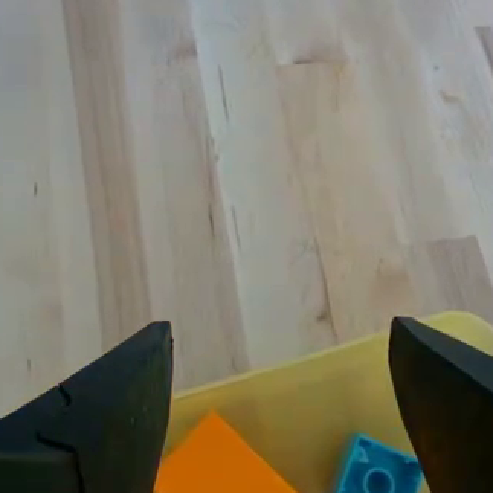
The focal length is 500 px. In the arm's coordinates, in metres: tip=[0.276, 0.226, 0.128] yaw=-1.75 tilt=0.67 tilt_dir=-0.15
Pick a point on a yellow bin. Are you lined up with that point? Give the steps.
Yellow bin: pixel (263, 383)
Spot straight below the gripper: (274, 388)
Offset right in the image ≈ -0.005 m
Offset up in the image ≈ 0.002 m
Image right, in the arm's axes = (cos(yaw), sin(yaw)) = (cos(-1.75), sin(-1.75)) = (-0.178, -0.984)
Image up, in the arm's axes = (-sin(yaw), cos(yaw)) = (0.984, -0.178)
Move = offset right · image right + offset up · image up = -0.005 · (-0.178, -0.984) + 0.002 · (0.984, -0.178) = (0.003, 0.005) m
Target = tip + move = (0.276, 0.226) + (0.003, 0.005) = (0.279, 0.231) m
Length of the move = √(0.003² + 0.005²) = 0.006 m
Lined up (within 0.02 m)? 0.006 < 0.02, so yes
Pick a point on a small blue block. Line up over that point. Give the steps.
Small blue block: pixel (379, 480)
Spot straight below the gripper: (274, 388)
Offset right in the image ≈ 0.043 m
Offset up in the image ≈ -0.039 m
Image right, in the arm's axes = (cos(yaw), sin(yaw)) = (cos(-1.75), sin(-1.75)) = (-0.178, -0.984)
Image up, in the arm's axes = (-sin(yaw), cos(yaw)) = (0.984, -0.178)
Move = offset right · image right + offset up · image up = 0.043 · (-0.178, -0.984) + (-0.039) · (0.984, -0.178) = (-0.046, -0.035) m
Target = tip + move = (0.276, 0.226) + (-0.046, -0.035) = (0.230, 0.191) m
Length of the move = √((-0.046)² + (-0.035)²) = 0.058 m
Already lined up (within 0.02 m)? 0.058 ≥ 0.02, so no
